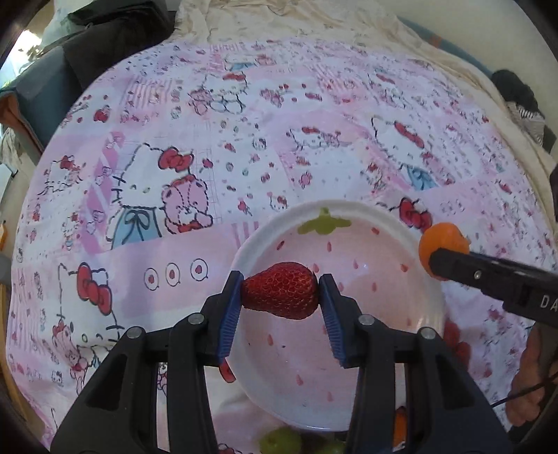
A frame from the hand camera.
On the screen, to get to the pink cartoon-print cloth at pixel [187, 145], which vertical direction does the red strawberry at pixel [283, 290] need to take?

up

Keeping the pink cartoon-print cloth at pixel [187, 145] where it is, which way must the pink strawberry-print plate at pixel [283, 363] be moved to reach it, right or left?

left

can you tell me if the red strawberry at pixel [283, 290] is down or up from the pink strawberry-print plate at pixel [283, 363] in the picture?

up

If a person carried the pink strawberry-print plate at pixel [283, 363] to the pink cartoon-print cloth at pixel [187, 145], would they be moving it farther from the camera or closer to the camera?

farther

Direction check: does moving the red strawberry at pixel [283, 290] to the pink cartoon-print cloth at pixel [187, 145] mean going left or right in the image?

left

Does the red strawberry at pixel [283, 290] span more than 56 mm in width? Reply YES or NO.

NO.

